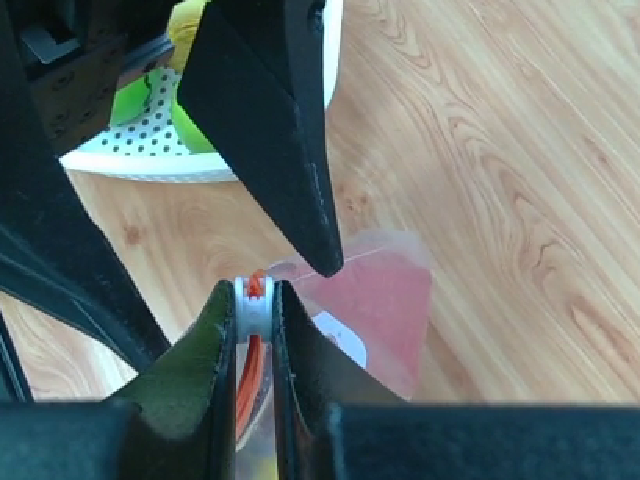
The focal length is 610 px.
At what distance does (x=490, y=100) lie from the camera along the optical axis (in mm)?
472

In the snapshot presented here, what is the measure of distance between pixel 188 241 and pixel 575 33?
1.120 ft

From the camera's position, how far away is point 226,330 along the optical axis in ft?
0.35

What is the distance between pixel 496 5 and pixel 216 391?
1.612 ft

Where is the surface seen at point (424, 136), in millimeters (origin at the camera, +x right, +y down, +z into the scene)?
(79, -78, 466)

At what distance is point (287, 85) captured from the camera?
0.15m

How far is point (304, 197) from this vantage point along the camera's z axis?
177 mm

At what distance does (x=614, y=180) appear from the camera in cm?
44.7

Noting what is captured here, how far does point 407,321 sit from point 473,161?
0.13m

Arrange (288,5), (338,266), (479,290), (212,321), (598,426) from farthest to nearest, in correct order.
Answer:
(479,290), (338,266), (288,5), (212,321), (598,426)

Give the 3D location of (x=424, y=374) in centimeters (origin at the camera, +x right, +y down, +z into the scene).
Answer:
(6.9, 8.9, 41.4)

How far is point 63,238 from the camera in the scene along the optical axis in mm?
118

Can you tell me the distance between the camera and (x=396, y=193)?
1.488 feet

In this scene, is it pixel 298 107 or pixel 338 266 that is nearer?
pixel 298 107

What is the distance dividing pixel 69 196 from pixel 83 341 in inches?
13.78

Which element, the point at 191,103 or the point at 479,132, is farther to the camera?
the point at 479,132

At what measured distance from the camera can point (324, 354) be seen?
97 mm

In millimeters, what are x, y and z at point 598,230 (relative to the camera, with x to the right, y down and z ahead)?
(192, -7, 437)

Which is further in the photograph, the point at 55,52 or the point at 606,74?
the point at 606,74

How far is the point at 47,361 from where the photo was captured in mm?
429

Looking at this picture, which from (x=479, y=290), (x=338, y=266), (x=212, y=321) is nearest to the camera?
(x=212, y=321)

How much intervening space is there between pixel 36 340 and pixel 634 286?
0.42 meters

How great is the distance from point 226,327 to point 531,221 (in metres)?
0.37
